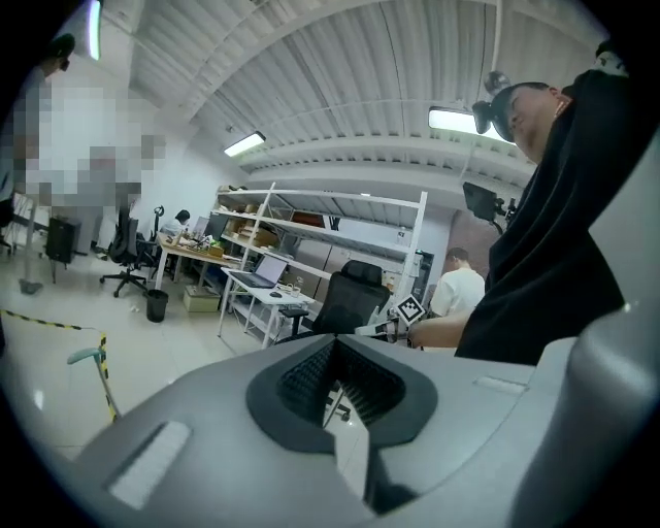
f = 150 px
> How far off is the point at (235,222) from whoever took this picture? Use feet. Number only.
7.6
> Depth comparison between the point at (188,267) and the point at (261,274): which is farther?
point at (188,267)
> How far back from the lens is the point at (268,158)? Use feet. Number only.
9.1
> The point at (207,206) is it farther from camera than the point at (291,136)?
Yep.
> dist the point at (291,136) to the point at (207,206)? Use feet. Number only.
7.3
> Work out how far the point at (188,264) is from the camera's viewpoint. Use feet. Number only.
7.9
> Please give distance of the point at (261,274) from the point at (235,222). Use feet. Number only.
5.1
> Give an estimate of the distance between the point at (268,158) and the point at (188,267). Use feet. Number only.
9.1
